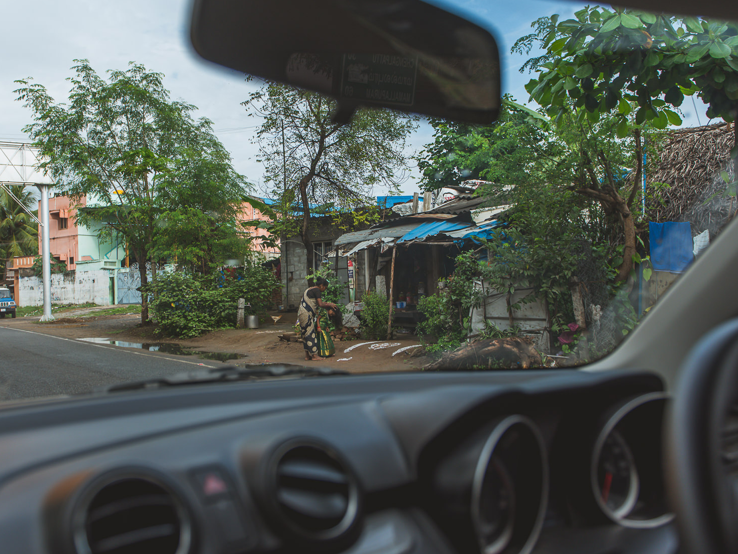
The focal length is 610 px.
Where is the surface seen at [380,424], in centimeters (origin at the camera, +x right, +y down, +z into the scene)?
(3, 41, 170)

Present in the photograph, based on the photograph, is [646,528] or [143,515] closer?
[143,515]

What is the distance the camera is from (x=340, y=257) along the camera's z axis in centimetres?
1828

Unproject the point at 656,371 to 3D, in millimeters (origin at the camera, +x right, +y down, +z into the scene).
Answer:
(1032, 341, 2309)

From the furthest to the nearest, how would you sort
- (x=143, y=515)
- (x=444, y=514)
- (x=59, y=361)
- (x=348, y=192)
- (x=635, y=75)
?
(x=348, y=192), (x=59, y=361), (x=635, y=75), (x=444, y=514), (x=143, y=515)

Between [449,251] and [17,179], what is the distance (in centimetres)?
1197

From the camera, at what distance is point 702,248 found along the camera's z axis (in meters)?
2.50

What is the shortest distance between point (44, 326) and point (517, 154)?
6.94 meters

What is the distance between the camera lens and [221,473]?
137 centimetres

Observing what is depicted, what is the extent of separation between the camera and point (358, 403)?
1.75 metres

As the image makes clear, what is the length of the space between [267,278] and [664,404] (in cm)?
1469

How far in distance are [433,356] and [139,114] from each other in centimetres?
602

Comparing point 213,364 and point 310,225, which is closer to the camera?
point 213,364

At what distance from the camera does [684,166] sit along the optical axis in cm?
492

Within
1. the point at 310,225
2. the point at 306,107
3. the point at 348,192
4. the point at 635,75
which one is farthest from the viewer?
the point at 310,225

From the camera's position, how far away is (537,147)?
21.4 feet

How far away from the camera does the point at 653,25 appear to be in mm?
2552

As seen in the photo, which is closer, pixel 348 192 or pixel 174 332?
pixel 174 332

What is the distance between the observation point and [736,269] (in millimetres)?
2261

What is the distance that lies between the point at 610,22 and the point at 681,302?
3.68 ft

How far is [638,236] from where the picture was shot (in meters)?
5.23

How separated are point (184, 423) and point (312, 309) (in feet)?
29.2

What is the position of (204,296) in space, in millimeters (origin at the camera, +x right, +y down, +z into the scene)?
(-2646, 317, 9626)
